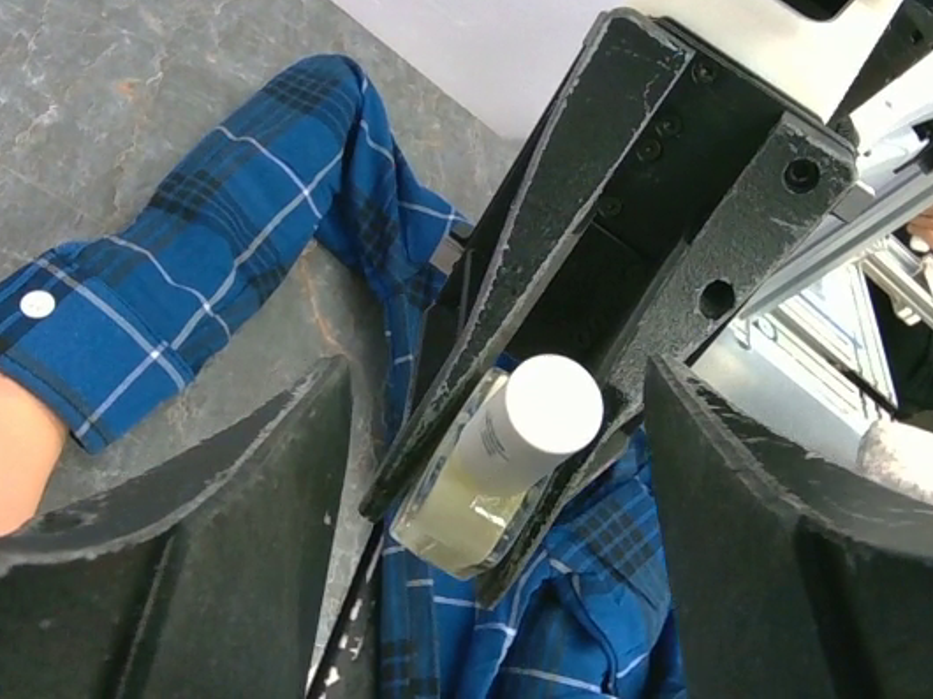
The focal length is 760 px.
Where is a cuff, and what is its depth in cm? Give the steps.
Location: (53, 328)
Edges: (7, 277), (135, 422)
Span in pixels = √((135 - 7)² + (422 - 277)²) = 193 px
Physical span ≈ 8.2 cm
Depth = focal length · physical span / span in pixels = 760 · 8.2 / 193 = 32.3 cm
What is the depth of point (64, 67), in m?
0.46
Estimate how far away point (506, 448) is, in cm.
11.8
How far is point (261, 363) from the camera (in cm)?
43.2
